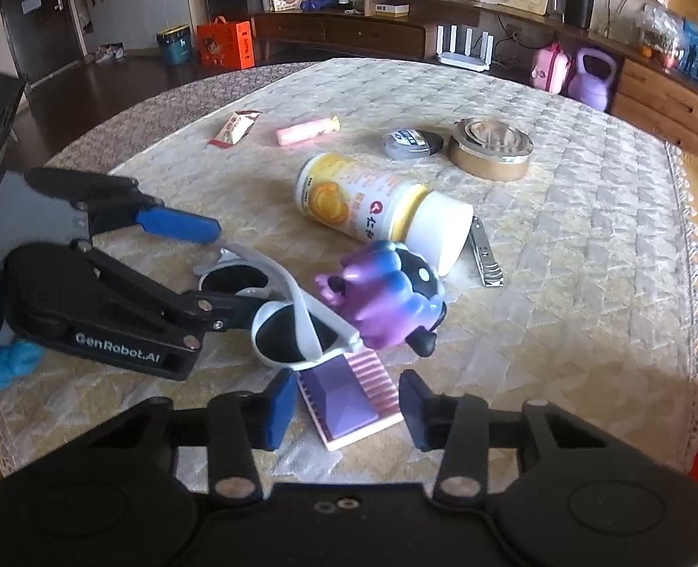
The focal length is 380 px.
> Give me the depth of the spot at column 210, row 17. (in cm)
209.7
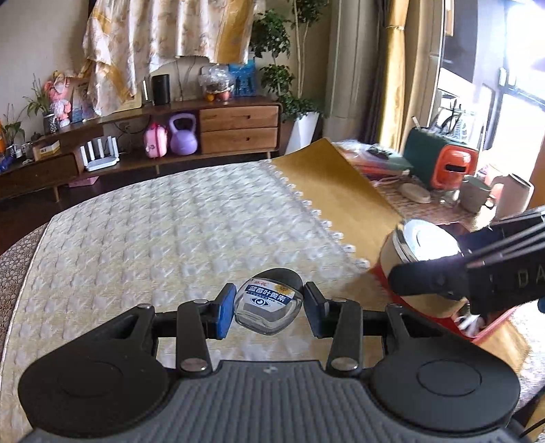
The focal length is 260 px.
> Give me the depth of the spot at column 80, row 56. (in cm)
105.7
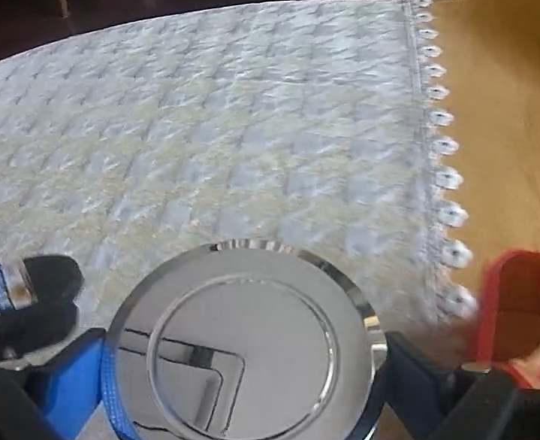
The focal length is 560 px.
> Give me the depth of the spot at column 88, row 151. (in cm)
45.9
